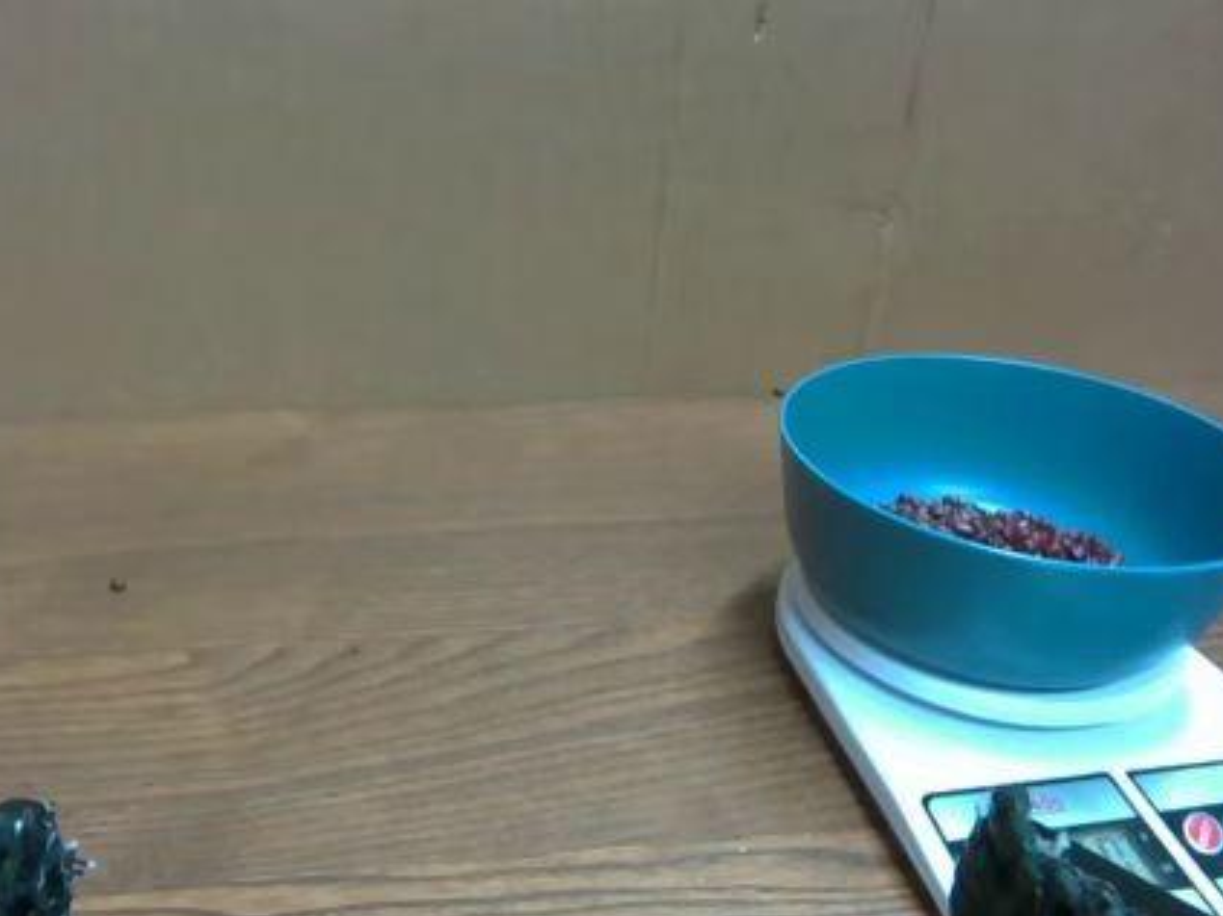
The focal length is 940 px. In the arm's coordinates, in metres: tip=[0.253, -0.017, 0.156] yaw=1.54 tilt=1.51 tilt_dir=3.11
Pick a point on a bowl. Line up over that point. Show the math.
Bowl: pixel (1036, 518)
Going straight down, the gripper lands: below the picture
Error right in the picture ≈ 0.216 m
Error up in the picture ≈ 0.280 m
Picture right, in the arm's axes = (cos(yaw), sin(yaw)) = (cos(1.54), sin(1.54)) = (0.031, 1.000)
Picture up, in the arm's axes = (-sin(yaw), cos(yaw)) = (-1.000, 0.031)
Move = error right · picture right + error up · picture up = 0.216 · (0.031, 1.000) + 0.280 · (-1.000, 0.031) = (-0.273, 0.225) m
Target = tip + move = (0.253, -0.017) + (-0.273, 0.225) = (-0.020, 0.208) m
Length of the move = √((-0.273)² + 0.225²) = 0.354 m
Lined up already (within 0.02 m)? 0.354 ≥ 0.02, so no
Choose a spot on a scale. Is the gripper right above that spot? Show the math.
Scale: pixel (1163, 827)
Going straight down, the gripper lands: below the picture
Error right in the picture ≈ 0.200 m
Error up in the picture ≈ 0.139 m
Picture right, in the arm's axes = (cos(yaw), sin(yaw)) = (cos(1.54), sin(1.54)) = (0.031, 1.000)
Picture up, in the arm's axes = (-sin(yaw), cos(yaw)) = (-1.000, 0.031)
Move = error right · picture right + error up · picture up = 0.200 · (0.031, 1.000) + 0.139 · (-1.000, 0.031) = (-0.133, 0.204) m
Target = tip + move = (0.253, -0.017) + (-0.133, 0.204) = (0.120, 0.187) m
Length of the move = √((-0.133)² + 0.204²) = 0.244 m
Lined up (within 0.02 m)? 0.244 ≥ 0.02, so no
